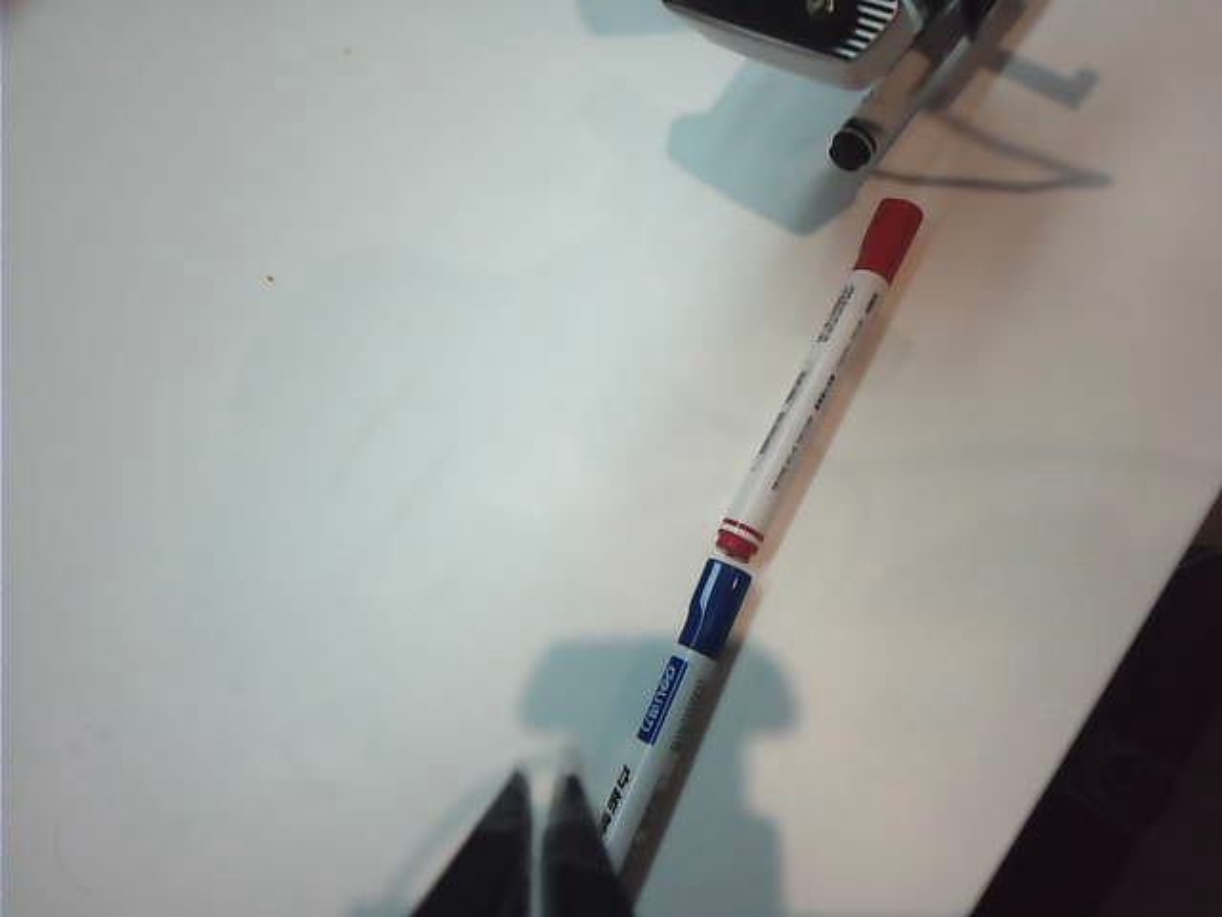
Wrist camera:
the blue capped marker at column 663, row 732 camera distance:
0.28 metres
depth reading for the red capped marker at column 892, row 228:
0.32 metres
